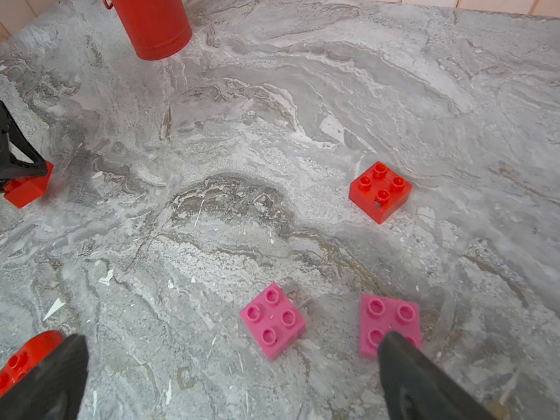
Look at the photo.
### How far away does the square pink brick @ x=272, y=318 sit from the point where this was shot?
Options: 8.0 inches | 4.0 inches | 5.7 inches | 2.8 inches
8.0 inches

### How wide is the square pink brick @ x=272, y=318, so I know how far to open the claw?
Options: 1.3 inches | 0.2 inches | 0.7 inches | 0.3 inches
1.3 inches

